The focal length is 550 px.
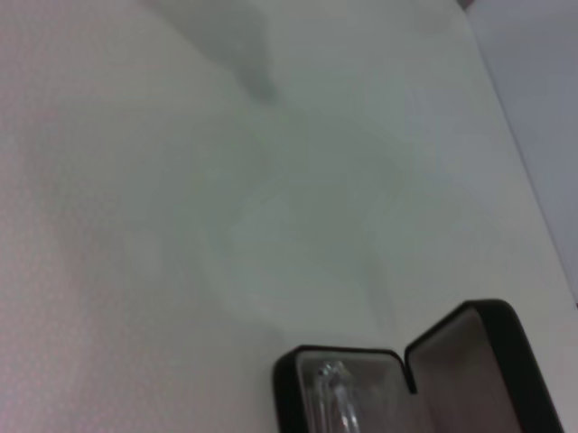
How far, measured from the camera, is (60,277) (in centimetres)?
19.5

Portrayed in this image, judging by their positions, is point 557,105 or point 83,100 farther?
point 557,105

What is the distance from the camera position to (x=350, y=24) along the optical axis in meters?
0.439

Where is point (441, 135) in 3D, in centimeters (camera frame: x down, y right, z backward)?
(-6.8, 12.1, -45.5)

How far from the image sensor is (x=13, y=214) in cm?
19.3

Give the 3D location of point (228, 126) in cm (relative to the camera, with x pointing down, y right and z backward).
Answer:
(-4.7, -3.5, -28.4)

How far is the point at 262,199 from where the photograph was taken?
277 millimetres

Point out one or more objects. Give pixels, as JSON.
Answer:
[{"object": "case", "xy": [291, 379]}, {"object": "lid", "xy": [470, 360]}, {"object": "glasses", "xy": [330, 397]}]

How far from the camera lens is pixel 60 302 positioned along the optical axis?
19.1cm

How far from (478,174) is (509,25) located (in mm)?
193

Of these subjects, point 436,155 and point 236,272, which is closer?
point 236,272

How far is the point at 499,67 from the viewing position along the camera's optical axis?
1.837ft

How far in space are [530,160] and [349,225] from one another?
0.940 feet

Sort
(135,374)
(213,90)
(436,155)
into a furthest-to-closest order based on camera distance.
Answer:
(436,155), (213,90), (135,374)

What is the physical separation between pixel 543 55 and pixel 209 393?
1.526 ft

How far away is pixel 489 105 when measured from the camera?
1.841ft

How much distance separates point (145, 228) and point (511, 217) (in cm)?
35.3

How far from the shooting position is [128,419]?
7.49 inches
